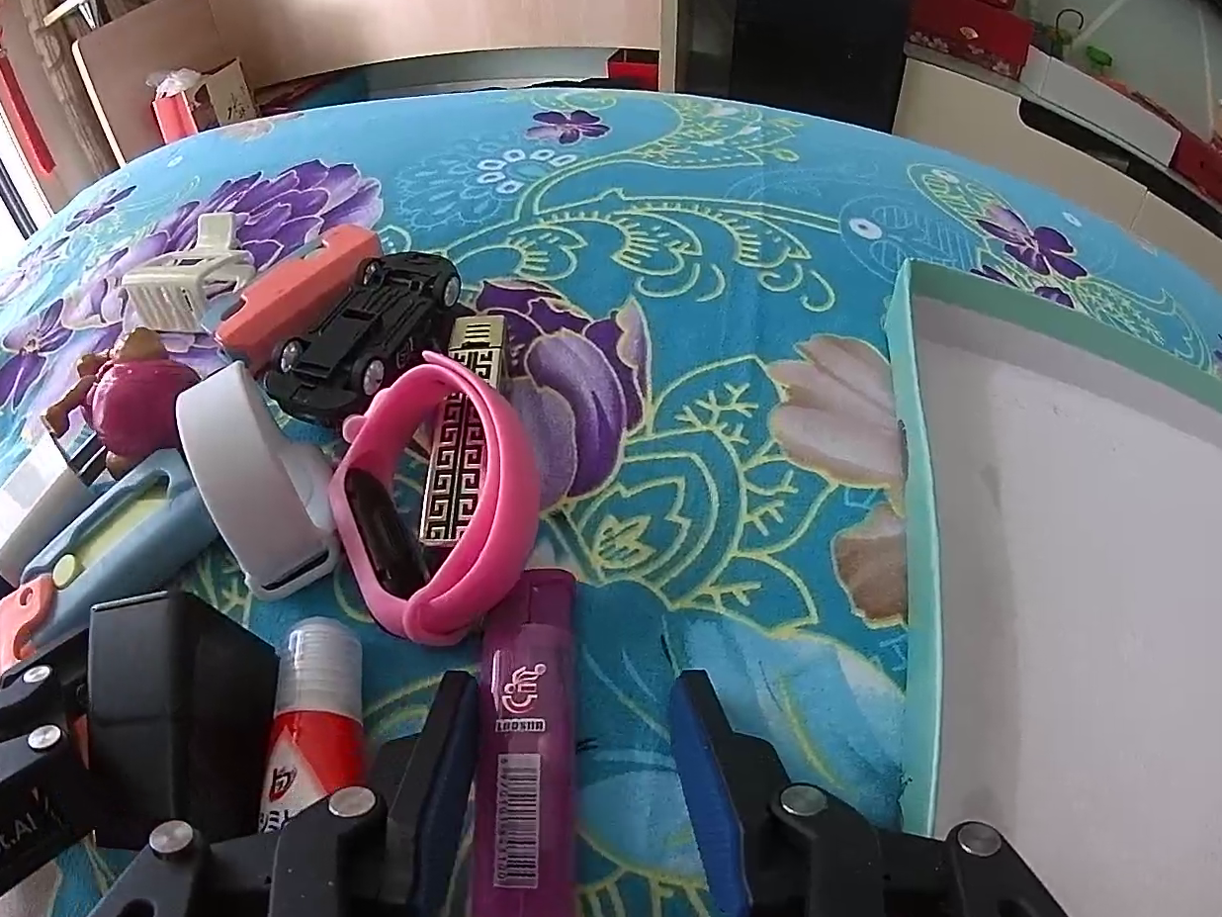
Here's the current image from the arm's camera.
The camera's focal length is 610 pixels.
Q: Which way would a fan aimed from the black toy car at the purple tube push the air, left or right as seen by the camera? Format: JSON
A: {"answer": "right"}
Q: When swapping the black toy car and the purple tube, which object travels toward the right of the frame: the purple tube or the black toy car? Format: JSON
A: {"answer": "the black toy car"}
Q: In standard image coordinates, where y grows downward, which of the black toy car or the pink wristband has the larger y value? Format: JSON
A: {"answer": "the pink wristband"}
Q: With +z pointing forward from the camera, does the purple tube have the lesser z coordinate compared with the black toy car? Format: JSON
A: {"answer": "yes"}
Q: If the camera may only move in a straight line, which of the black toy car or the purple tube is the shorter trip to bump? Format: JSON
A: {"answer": "the purple tube"}
